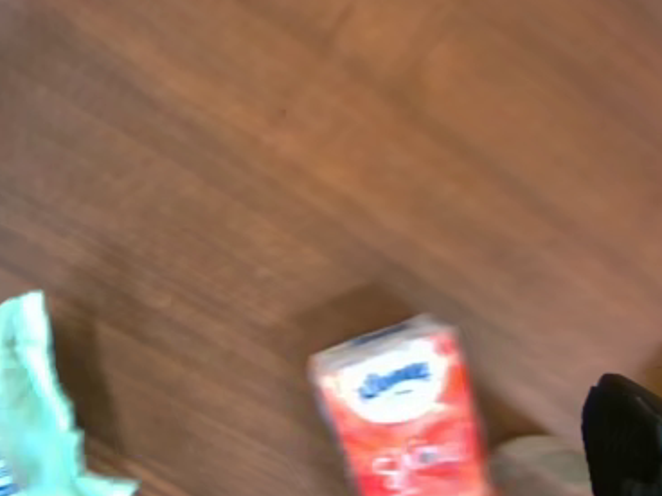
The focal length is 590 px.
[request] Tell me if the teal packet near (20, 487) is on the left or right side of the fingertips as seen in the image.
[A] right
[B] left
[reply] B
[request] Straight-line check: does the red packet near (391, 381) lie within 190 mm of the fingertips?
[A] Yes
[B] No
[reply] A
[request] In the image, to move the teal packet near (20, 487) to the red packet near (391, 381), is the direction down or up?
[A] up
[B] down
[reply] A
